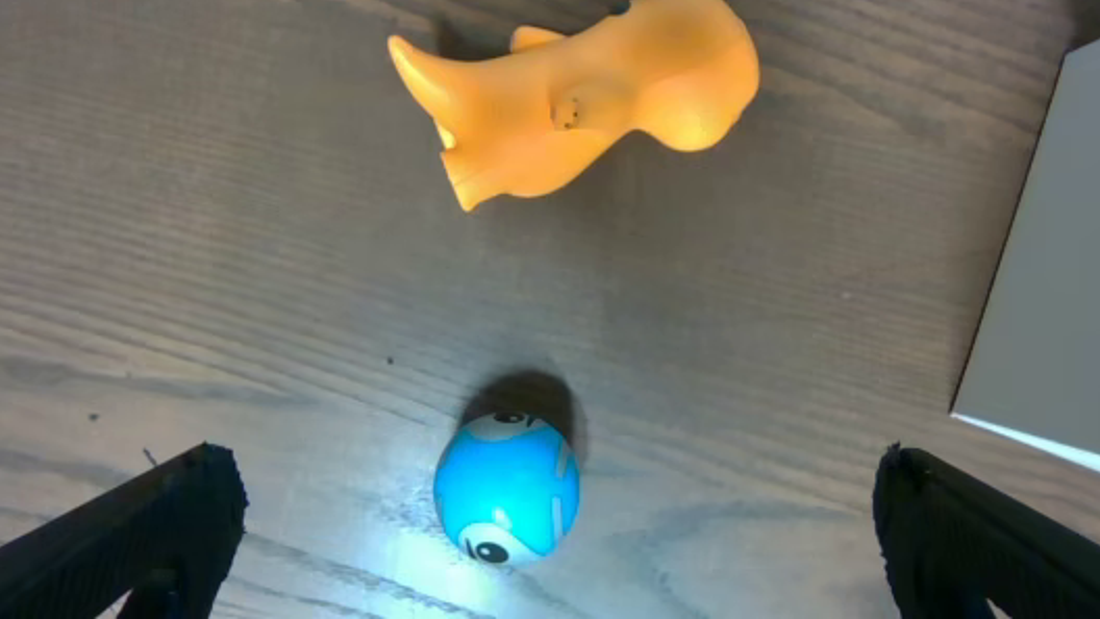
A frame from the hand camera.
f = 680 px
In this photo, which way must the blue ball travel vertically to reach the yellow toy: up or down?
Answer:
up
Considering only width, is the blue ball narrow enough to pass between fingers opened to 8 cm?
Answer:
yes
